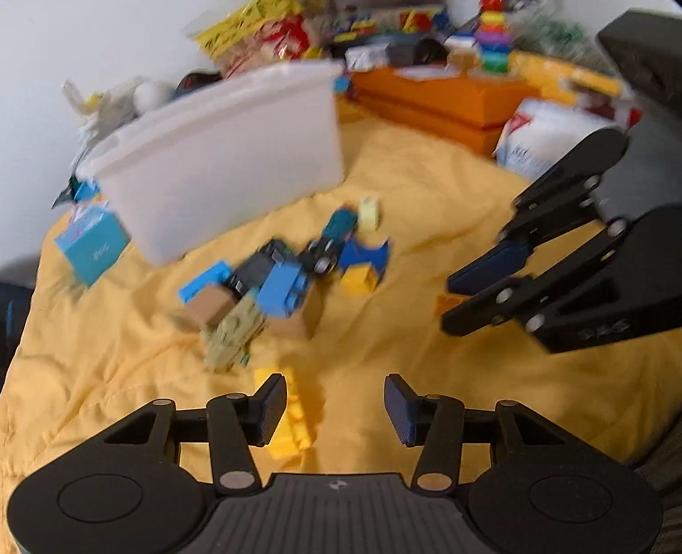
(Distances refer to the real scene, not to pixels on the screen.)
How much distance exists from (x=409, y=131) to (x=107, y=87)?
710 mm

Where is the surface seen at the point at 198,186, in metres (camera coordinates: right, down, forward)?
(-0.137, -0.090, 0.295)

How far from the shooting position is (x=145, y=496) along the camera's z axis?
0.149 ft

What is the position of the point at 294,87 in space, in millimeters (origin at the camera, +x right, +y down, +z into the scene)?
(-43, -181, 280)

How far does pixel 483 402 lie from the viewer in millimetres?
170

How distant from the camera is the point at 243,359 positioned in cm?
22.0

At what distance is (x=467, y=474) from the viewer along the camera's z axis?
138 millimetres

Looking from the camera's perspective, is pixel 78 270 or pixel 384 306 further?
pixel 78 270

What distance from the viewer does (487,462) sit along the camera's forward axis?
0.464ft

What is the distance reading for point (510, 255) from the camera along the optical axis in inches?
6.59

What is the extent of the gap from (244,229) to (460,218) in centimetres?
21.5

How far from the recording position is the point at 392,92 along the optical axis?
479 millimetres

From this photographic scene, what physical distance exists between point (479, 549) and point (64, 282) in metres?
0.493

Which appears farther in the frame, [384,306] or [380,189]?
[380,189]

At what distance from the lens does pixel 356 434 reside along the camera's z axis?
16.8cm

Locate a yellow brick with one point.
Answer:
(290,417)

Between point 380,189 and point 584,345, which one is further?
point 380,189

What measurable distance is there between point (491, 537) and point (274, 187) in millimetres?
345
